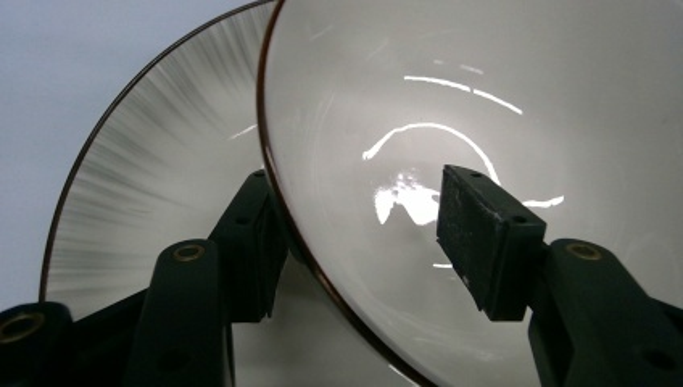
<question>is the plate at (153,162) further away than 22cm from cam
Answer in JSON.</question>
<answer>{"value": false}</answer>
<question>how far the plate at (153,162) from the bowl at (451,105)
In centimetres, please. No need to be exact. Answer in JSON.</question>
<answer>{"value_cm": 10}</answer>
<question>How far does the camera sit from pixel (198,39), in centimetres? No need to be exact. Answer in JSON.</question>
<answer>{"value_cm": 10}</answer>
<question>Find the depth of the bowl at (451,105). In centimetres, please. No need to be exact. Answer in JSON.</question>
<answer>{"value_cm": 12}</answer>
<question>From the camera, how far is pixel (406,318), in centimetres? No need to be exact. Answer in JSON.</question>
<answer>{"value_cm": 12}</answer>
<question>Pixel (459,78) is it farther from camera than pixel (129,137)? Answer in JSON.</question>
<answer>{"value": true}</answer>
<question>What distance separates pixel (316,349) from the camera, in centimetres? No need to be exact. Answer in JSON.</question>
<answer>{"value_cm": 11}</answer>
